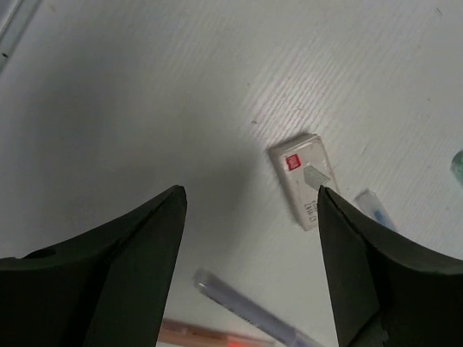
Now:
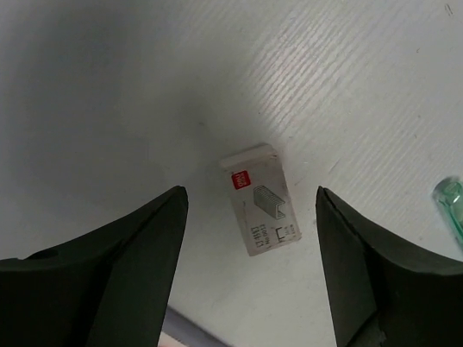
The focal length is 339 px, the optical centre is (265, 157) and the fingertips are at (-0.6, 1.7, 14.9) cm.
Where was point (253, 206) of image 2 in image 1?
[304, 185]
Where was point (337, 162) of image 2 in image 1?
[367, 144]
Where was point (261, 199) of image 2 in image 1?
[310, 178]
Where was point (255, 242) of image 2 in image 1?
[309, 218]
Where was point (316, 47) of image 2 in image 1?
[338, 51]
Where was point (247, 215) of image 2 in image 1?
[300, 192]
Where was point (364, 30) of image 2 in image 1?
[374, 34]
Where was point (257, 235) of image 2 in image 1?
[310, 210]
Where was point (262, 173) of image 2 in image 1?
[309, 155]
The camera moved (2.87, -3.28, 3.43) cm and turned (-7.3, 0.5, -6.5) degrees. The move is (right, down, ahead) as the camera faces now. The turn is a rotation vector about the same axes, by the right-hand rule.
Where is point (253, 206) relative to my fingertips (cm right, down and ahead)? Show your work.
In image 1: (304, 185)
Lens distortion: small
With the camera's turn undone = (304, 185) rotated by (7.3, -0.5, 6.5) degrees = (300, 146)
Shift in y = 146 − 206 = -60 px
Pixels from centre = 146 − 157 = -11 px
Depth = (focal length × move down − pixels from centre × move ahead) ÷ shift = (339 × (-3.28) − (-11) × 3.43) ÷ (-60) = (-1111.92 − (-37.73)) ÷ (-60) = -1074.19 ÷ (-60) = 17.9 cm
Right of the camera = (x − centre x) × depth ÷ focal length = (253 − 265) × 17.9 ÷ 339 = -0.6 cm
Down from the camera = (y − centre y) × depth ÷ focal length = (206 − 157) × 17.9 ÷ 339 = 2.6 cm
Offset = (right, down, depth) − fingertips = (-0.6, 2.6, 17.9) − (-0.6, 1.7, 14.9) = (0.0, 0.9, 3.0) cm
Is that point where the fingertips would close? no
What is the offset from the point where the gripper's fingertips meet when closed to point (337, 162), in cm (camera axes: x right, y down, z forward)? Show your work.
In image 1: (367, 144)
Lens distortion: small
With the camera's turn undone = (367, 144) rotated by (7.3, -0.5, 6.5) degrees = (368, 112)
Shift in y = 112 − 162 = -50 px
Pixels from centre = 112 − 157 = -45 px
Depth = (focal length × move down − pixels from centre × move ahead) ÷ shift = (339 × (-3.28) − (-45) × 3.43) ÷ (-50) = (-1111.92 − (-154.35)) ÷ (-50) = -957.57 ÷ (-50) = 19.2 cm
Right of the camera = (x − centre x) × depth ÷ focal length = (337 − 265) × 19.2 ÷ 339 = 4.1 cm
Down from the camera = (y − centre y) × depth ÷ focal length = (162 − 157) × 19.2 ÷ 339 = 0.3 cm
Offset = (right, down, depth) − fingertips = (4.1, 0.3, 19.2) − (-0.6, 1.7, 14.9) = (4.7, -1.4, 4.3) cm
Is that point where the fingertips would close? no
